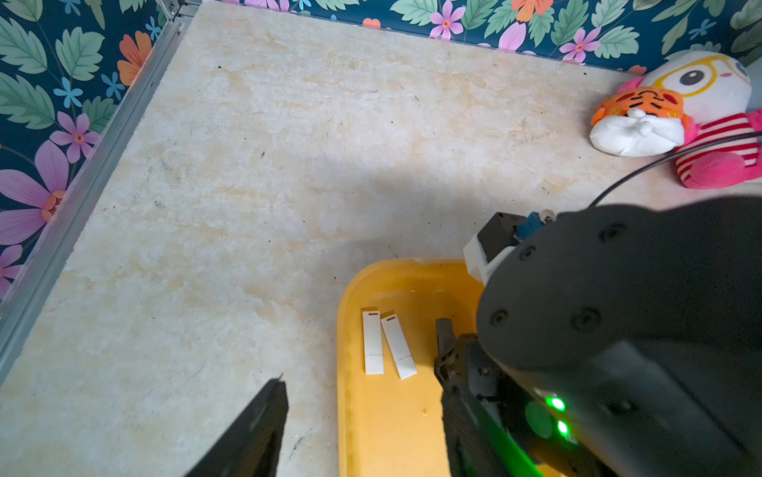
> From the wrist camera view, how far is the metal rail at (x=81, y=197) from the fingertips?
42.7 cm
